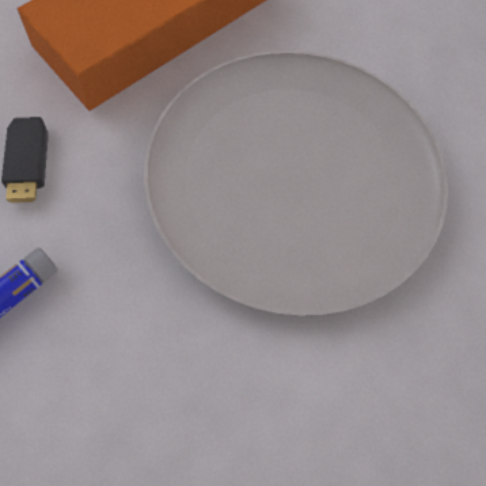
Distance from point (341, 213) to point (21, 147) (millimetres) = 165
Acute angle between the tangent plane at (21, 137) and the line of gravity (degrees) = 90
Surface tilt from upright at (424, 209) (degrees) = 69
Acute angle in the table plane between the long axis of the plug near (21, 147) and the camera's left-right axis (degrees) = 86
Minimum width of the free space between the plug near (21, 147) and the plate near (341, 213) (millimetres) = 52
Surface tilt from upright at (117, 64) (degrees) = 0
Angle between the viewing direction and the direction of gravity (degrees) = 23
